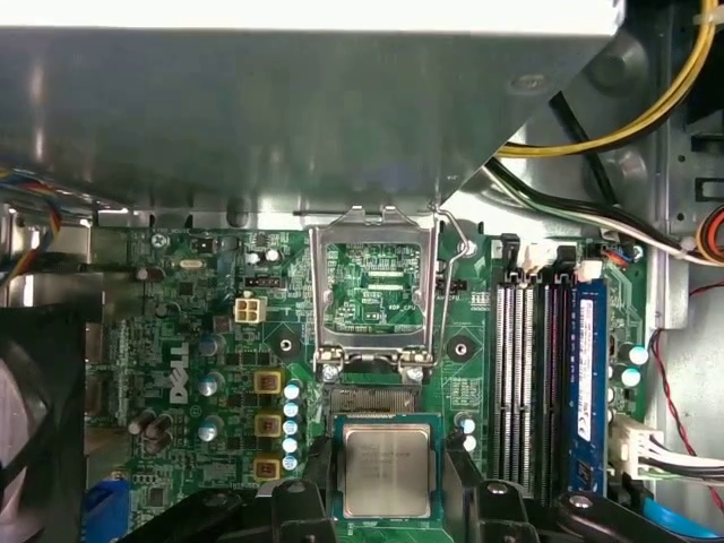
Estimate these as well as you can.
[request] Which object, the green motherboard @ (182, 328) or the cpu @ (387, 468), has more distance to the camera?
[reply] the green motherboard
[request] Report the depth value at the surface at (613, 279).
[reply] 19.2 centimeters
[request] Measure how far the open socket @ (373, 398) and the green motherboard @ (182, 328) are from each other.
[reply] 8.8 centimeters
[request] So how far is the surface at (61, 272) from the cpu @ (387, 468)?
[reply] 13.7 centimeters
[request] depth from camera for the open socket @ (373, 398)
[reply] 19.0 centimeters
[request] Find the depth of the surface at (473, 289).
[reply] 19.2 centimeters
